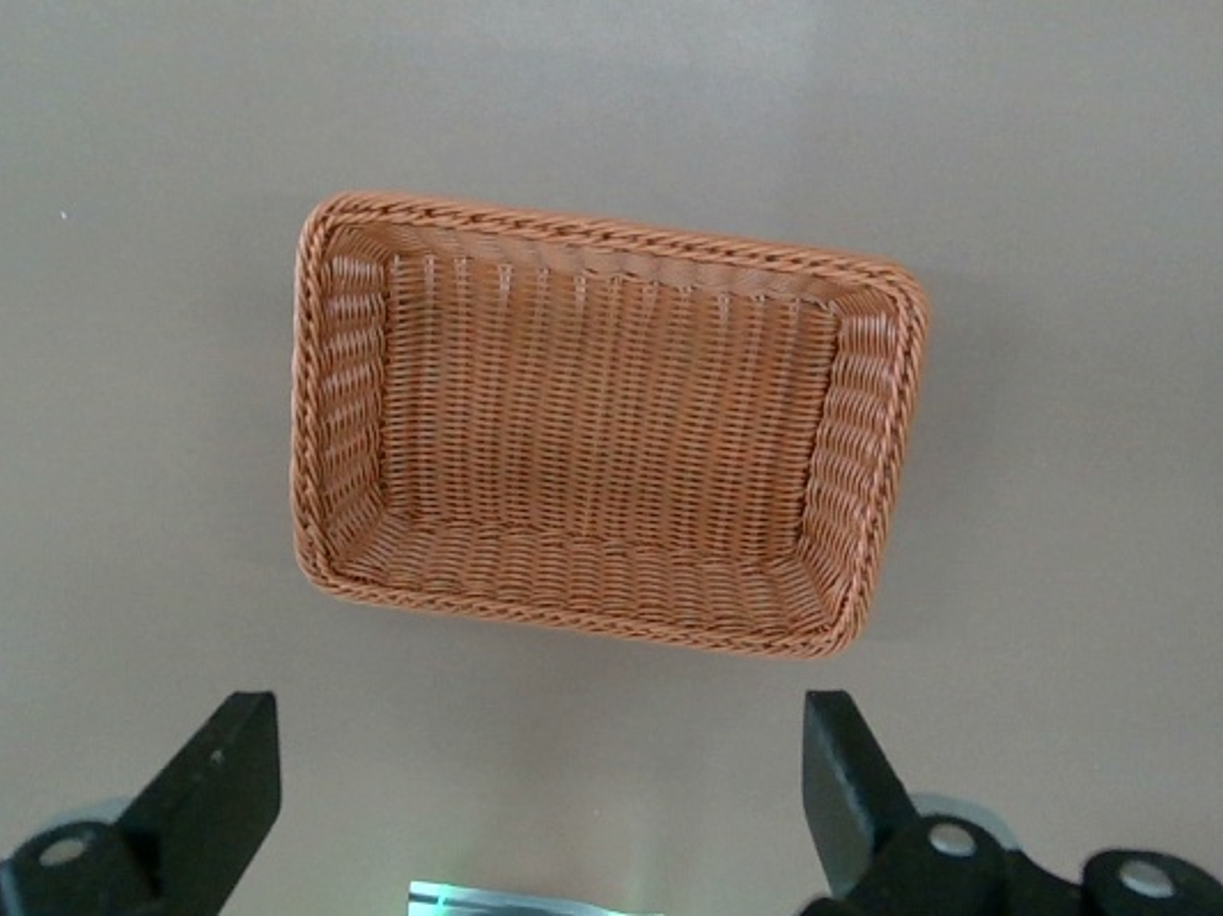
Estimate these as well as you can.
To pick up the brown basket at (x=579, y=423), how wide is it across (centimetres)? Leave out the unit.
23.8
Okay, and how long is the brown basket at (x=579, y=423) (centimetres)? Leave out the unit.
34.1
